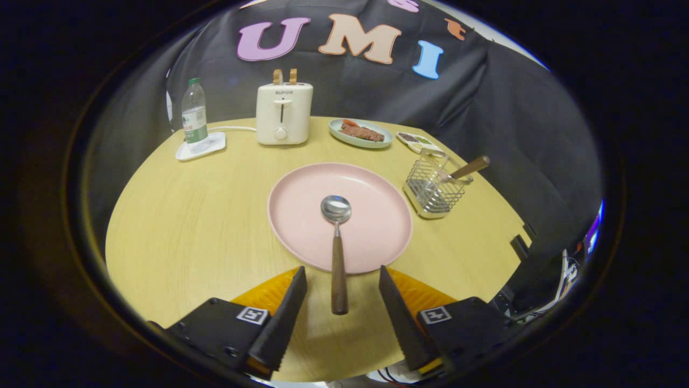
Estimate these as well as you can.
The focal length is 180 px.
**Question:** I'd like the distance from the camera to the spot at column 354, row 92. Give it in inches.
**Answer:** About 25.7 in.

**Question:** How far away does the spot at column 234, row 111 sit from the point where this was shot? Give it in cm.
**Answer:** About 55.5 cm from the camera.

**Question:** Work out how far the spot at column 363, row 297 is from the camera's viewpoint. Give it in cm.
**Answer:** Roughly 17.3 cm.

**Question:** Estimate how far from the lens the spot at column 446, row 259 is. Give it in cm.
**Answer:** The camera is 23.6 cm from the spot at column 446, row 259.

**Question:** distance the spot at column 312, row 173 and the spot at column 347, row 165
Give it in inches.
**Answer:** 2.7 in or so.

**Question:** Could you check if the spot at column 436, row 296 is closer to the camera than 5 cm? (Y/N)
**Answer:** N.

